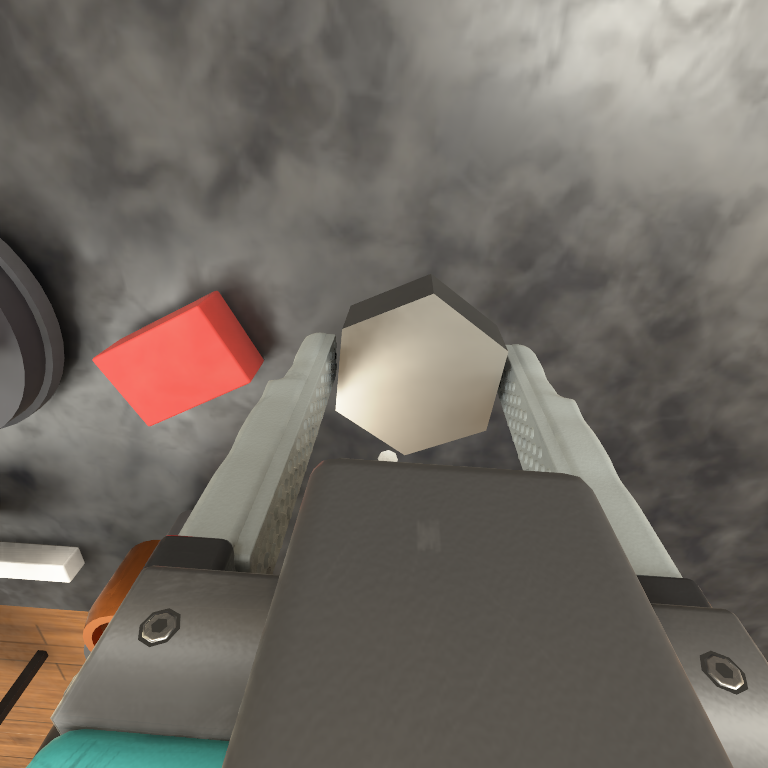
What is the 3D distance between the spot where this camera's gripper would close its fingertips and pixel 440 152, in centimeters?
16.0

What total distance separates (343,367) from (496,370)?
4.9 centimetres

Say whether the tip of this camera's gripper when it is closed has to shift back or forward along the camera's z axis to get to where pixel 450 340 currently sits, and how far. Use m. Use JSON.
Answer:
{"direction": "back", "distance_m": 0.028}

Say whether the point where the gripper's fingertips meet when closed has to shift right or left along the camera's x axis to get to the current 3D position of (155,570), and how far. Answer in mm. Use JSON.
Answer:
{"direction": "left", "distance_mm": 43}

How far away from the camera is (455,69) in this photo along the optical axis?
0.245 metres

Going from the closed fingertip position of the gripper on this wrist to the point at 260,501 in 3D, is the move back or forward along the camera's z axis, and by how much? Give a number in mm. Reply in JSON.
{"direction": "back", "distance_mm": 79}

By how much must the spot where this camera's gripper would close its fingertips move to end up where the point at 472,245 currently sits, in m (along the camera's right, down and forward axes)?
(0.044, -0.079, 0.121)

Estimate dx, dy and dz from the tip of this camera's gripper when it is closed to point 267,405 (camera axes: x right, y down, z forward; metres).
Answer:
(-0.043, 0.015, -0.049)

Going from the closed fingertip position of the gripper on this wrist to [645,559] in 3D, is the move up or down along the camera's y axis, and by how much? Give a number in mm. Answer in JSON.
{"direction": "down", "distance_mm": 40}

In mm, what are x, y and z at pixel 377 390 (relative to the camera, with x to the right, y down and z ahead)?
(-2, 2, 150)

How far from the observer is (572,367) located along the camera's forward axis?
32.6cm

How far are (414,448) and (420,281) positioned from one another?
0.189 feet

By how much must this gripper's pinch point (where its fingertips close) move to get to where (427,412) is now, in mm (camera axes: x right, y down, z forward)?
(3, 19, -15)

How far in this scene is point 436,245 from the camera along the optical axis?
0.290m

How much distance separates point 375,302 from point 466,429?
5.3 cm

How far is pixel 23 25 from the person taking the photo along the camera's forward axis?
0.245m

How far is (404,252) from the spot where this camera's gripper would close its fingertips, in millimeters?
146

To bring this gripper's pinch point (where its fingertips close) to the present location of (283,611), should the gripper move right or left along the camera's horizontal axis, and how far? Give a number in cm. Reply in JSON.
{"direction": "left", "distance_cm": 2.0}

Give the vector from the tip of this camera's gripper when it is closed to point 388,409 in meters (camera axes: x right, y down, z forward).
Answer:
(-0.011, 0.018, -0.015)

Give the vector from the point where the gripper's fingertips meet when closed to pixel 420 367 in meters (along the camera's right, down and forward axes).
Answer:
(0.000, 0.004, -0.023)
